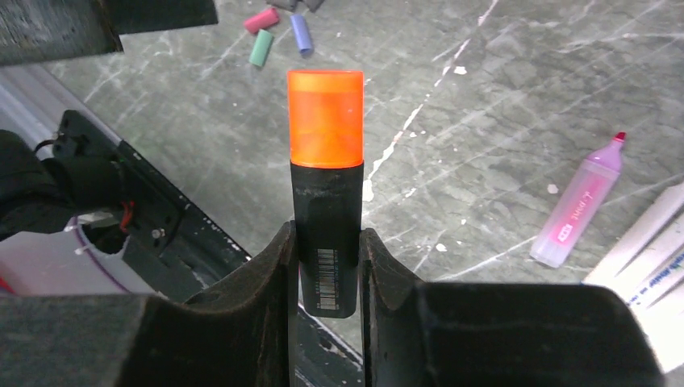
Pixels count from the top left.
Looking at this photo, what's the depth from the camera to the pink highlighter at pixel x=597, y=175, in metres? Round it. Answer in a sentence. The range from the camera to the pink highlighter at pixel x=597, y=175 is 0.24 m.
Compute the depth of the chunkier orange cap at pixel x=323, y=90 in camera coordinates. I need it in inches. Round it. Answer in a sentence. The chunkier orange cap at pixel x=323, y=90 sits 4 in from the camera.
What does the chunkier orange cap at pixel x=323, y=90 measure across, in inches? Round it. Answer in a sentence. From the image, the width of the chunkier orange cap at pixel x=323, y=90 is estimated at 1 in.
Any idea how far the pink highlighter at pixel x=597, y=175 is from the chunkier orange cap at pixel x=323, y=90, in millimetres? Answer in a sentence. The estimated distance from the chunkier orange cap at pixel x=323, y=90 to the pink highlighter at pixel x=597, y=175 is 215 mm.
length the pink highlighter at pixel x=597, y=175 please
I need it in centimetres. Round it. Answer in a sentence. Lengthwise, the pink highlighter at pixel x=597, y=175 comes in at around 10 cm.
